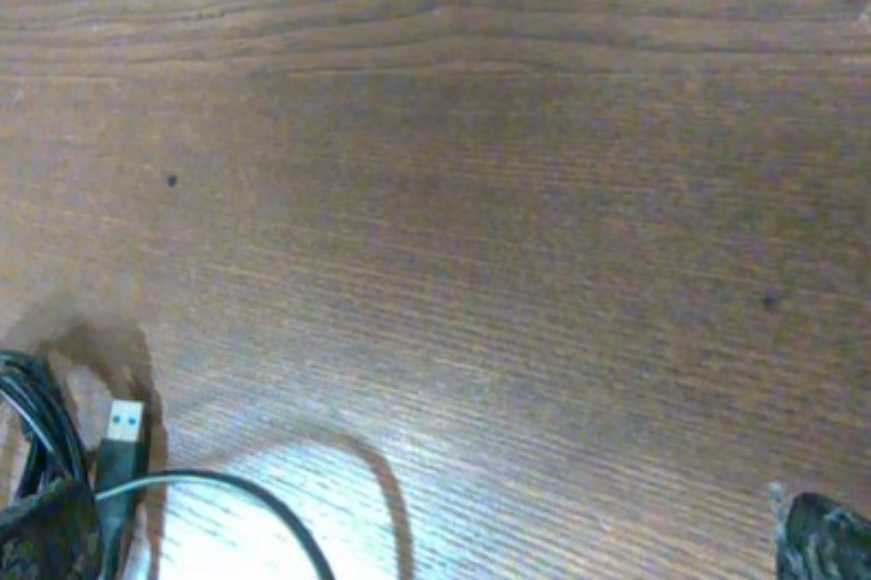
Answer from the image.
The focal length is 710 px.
gripper lateral delta to the black USB plug near [125, 447] ... 11 cm left
forward gripper travel left to the black USB plug near [125, 447] ... 12 cm
